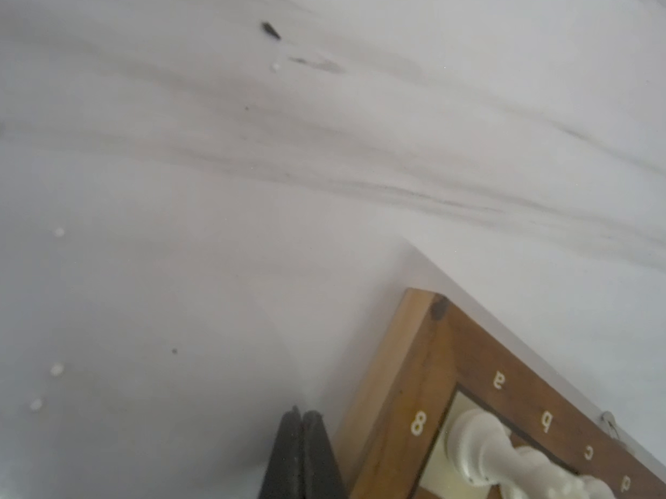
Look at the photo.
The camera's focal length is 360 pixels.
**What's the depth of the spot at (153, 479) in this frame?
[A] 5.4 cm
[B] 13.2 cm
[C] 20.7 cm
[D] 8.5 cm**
D

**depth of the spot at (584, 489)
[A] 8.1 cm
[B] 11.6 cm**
B

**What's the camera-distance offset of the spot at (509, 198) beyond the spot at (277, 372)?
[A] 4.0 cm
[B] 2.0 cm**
A

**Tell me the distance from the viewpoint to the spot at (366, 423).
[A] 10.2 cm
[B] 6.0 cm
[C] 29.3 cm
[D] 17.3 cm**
A

